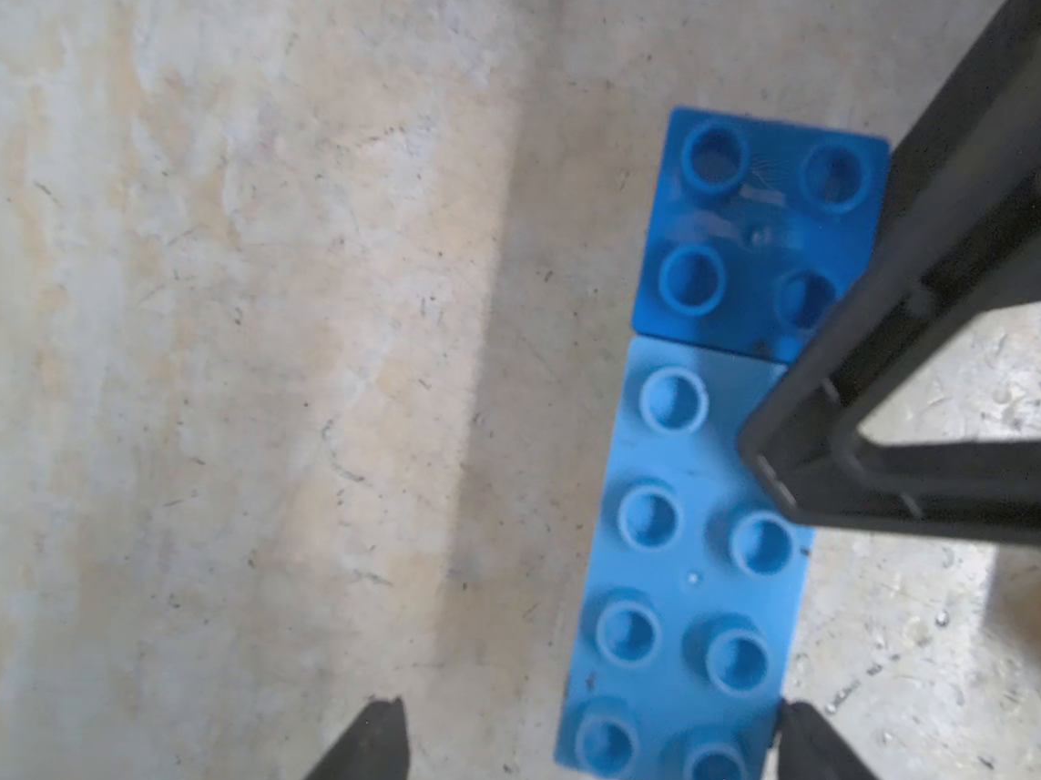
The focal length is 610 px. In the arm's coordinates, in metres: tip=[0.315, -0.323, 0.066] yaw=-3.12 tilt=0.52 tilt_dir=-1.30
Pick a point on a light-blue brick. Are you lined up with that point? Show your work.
Light-blue brick: pixel (687, 600)
Where the gripper would land: (570, 719)
Offset right in the picture: about 0.017 m
Offset up in the picture: about 0.019 m
Picture right, in the arm's axes = (cos(yaw), sin(yaw)) = (cos(-3.12), sin(-3.12)) = (-1.000, -0.022)
Picture up, in the arm's axes = (-sin(yaw), cos(yaw)) = (0.022, -1.000)
Move = offset right * picture right + offset up * picture up = 0.017 * (-1.000, -0.022) + 0.019 * (0.022, -1.000) = (-0.017, -0.019) m
New position = tip + move = (0.315, -0.323) + (-0.017, -0.019) = (0.298, -0.342) m
Distance to move = sqrt((-0.017)^2 + (-0.019)^2) = 0.025 m
Lined up (within 0.02 m)? 0.025 >= 0.02, so no
